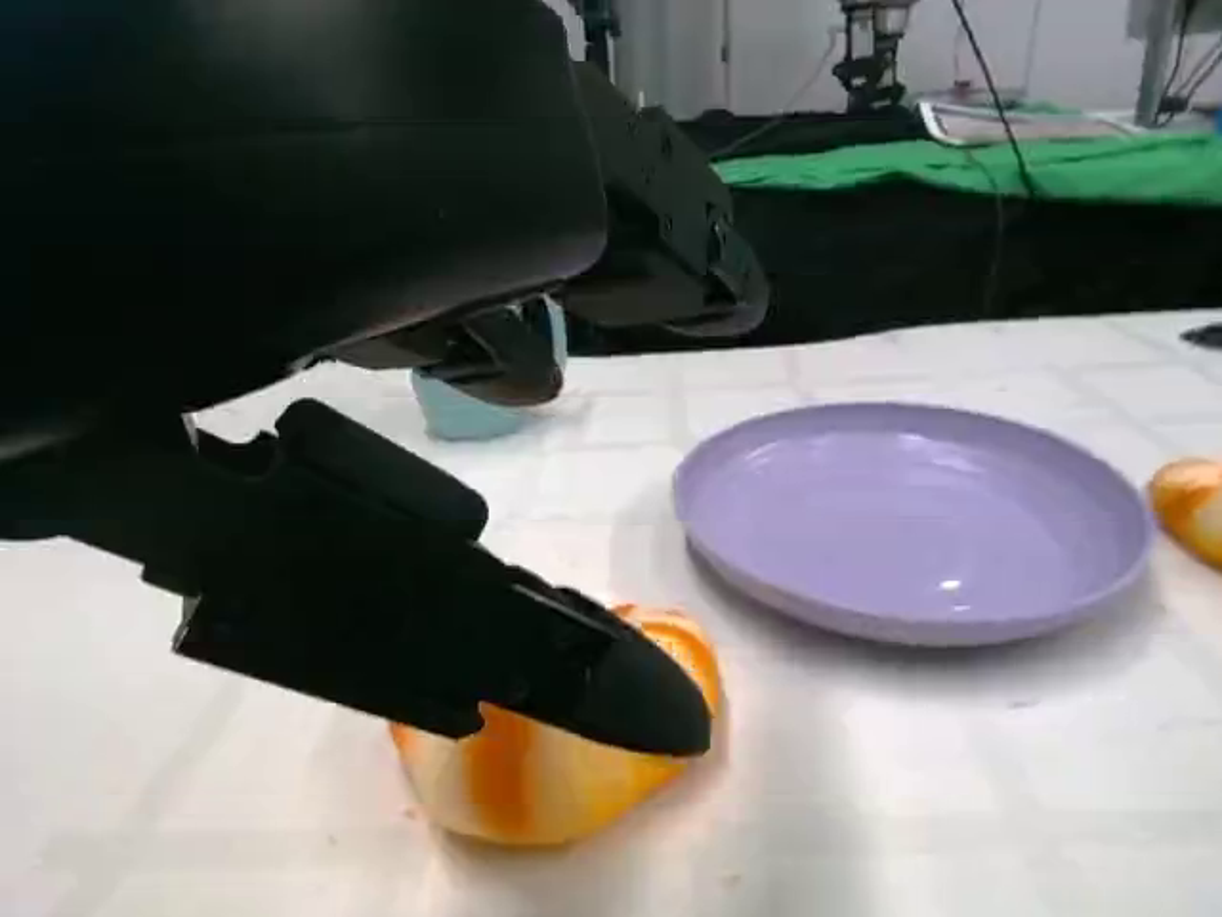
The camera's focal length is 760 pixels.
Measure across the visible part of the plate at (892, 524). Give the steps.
Real span ≈ 18.5 cm
Edges: (677, 493), (1146, 555)
Span in the image = sqrt((1146 - 677)^2 + (555 - 493)^2) = 473 px
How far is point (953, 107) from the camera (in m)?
1.161
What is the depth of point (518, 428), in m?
0.493
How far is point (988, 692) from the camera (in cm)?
25.5
